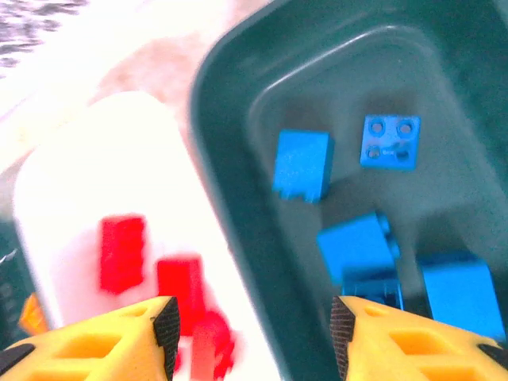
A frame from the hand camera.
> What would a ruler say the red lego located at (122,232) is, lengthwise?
around 6.5 centimetres
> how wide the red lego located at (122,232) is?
around 3.4 centimetres
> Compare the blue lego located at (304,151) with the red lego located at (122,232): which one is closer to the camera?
the blue lego
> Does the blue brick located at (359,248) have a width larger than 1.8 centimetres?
yes
